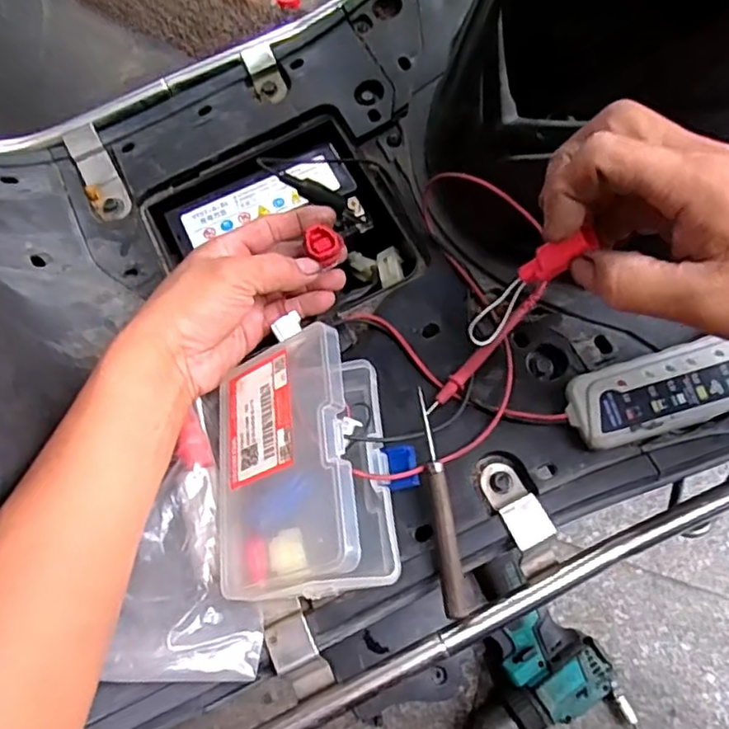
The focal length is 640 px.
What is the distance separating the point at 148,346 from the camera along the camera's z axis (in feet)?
1.151

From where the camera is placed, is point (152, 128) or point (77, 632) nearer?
point (77, 632)

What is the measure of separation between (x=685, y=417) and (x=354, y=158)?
0.963 feet

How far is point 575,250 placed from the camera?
0.297m

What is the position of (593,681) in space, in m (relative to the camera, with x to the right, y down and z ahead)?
(0.209, 0.290, 0.584)

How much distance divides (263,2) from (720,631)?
97.0cm

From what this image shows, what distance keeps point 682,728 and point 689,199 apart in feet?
1.936

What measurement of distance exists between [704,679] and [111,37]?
97.9 cm

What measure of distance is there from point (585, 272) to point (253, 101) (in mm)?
334

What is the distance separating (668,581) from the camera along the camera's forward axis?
0.674 m

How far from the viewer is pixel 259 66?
1.671 feet

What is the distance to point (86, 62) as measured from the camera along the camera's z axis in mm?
773

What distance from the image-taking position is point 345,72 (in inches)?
19.73

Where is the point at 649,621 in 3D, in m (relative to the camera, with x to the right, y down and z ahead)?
(0.293, 0.265, 0.657)

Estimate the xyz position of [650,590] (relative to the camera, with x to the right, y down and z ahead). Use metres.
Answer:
(0.300, 0.237, 0.670)

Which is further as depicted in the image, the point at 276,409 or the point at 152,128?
the point at 152,128

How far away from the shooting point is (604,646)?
2.118ft

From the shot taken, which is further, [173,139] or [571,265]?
[173,139]

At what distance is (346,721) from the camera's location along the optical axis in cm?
60.7

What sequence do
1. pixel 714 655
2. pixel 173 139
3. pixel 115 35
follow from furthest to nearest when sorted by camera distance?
pixel 115 35
pixel 714 655
pixel 173 139

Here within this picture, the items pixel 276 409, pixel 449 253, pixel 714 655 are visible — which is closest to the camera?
pixel 276 409

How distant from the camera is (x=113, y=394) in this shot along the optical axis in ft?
1.082

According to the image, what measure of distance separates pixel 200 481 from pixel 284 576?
0.072 m
